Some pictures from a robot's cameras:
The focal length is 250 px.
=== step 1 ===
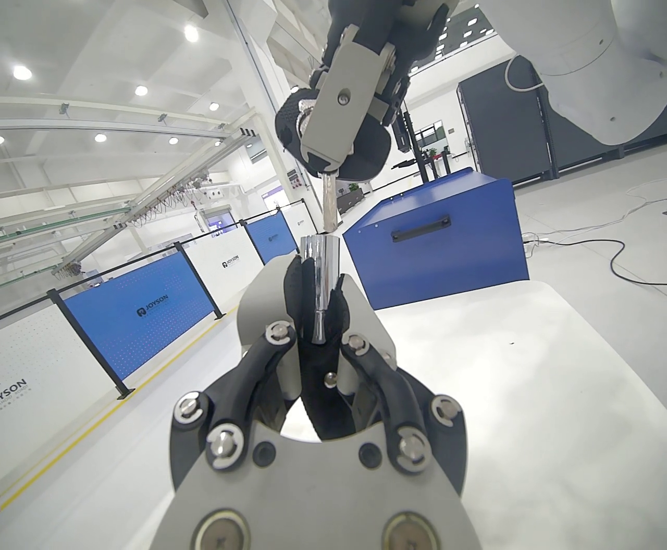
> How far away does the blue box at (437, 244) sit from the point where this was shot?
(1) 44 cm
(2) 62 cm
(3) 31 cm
2
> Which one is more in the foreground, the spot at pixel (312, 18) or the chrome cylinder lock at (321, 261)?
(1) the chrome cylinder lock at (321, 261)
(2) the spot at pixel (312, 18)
1
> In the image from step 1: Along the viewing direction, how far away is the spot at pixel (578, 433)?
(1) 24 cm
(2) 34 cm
1
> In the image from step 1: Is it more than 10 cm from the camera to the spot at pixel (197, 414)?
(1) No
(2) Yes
1
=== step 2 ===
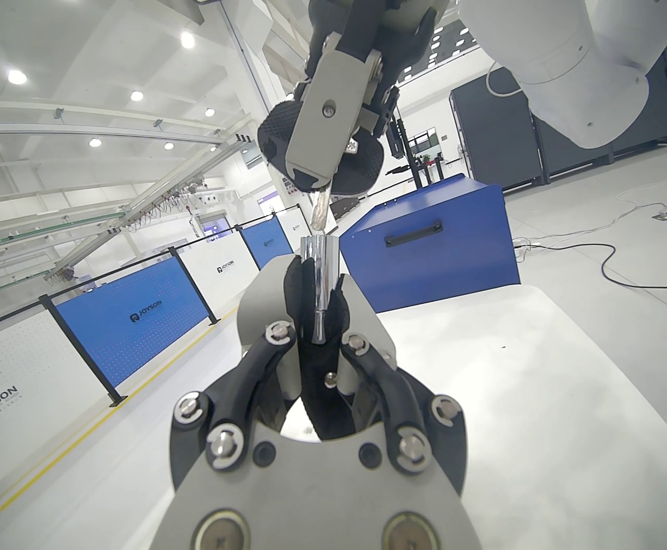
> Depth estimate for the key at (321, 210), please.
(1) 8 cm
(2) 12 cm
2
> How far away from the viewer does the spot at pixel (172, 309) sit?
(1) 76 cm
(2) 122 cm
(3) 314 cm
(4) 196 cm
3
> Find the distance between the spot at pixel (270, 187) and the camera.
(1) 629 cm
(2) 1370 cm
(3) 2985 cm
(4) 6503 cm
1
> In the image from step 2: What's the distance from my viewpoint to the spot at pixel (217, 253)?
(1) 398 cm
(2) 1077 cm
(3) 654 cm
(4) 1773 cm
1
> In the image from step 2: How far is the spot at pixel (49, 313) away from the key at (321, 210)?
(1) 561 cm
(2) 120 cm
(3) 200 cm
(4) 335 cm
4
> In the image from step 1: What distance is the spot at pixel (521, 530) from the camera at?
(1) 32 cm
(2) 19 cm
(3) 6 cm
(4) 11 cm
2
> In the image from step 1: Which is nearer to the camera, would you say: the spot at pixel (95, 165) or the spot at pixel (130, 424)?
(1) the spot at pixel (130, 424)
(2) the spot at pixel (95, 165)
1
